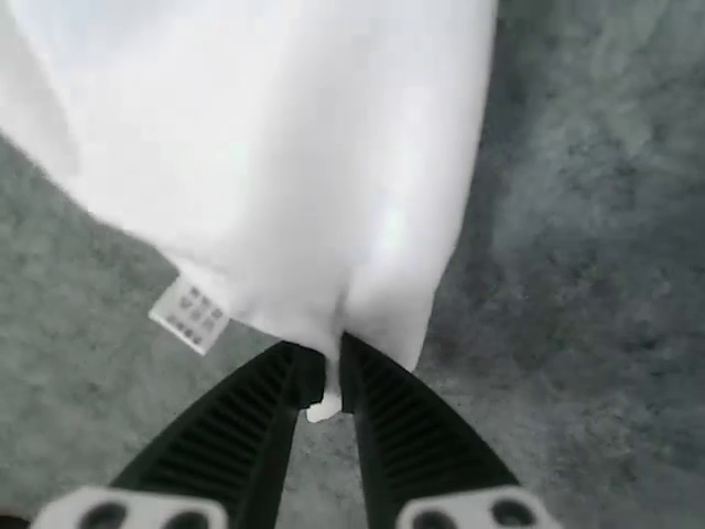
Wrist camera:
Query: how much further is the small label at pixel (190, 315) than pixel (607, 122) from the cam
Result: 40 millimeters
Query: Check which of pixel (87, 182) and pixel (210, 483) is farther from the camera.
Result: pixel (87, 182)
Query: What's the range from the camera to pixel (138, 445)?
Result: 166 millimeters
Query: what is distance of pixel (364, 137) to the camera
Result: 94 millimeters
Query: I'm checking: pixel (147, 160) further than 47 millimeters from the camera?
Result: yes
